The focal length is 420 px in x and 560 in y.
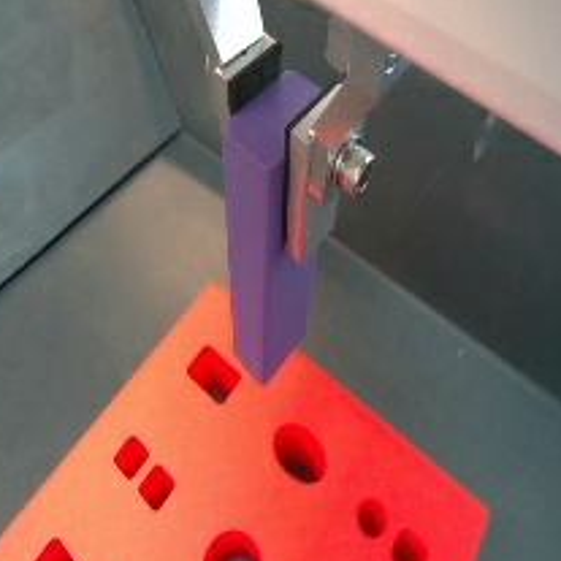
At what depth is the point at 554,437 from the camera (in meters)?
0.340

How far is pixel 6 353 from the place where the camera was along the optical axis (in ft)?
1.191

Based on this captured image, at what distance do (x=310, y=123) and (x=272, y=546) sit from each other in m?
0.201

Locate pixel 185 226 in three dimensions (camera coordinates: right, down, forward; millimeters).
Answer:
(-100, -43, 443)

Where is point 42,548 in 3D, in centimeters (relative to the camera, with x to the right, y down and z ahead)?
(-14.4, 12.2, 24.3)

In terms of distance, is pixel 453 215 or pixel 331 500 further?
pixel 453 215

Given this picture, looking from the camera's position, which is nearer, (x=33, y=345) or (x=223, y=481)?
(x=223, y=481)

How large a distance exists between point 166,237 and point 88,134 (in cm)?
12.9

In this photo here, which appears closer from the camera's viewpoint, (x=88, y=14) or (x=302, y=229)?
(x=302, y=229)

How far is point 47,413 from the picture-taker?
33.7 cm

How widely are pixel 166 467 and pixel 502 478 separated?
0.248m

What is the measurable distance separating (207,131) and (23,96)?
19.5cm

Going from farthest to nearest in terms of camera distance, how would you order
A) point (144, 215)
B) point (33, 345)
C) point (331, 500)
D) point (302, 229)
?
1. point (144, 215)
2. point (33, 345)
3. point (331, 500)
4. point (302, 229)

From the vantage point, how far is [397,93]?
353 millimetres

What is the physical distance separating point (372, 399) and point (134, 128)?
0.347 metres

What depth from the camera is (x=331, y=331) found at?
384mm

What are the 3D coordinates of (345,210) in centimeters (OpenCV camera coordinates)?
(6.3, -5.2, 41.9)

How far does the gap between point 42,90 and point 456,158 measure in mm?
407

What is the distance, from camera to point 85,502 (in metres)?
0.257

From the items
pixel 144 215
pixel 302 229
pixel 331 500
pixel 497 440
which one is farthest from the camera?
pixel 144 215

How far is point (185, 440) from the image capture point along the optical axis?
279mm

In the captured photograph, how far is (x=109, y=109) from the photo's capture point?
0.470m

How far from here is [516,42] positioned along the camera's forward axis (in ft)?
0.205
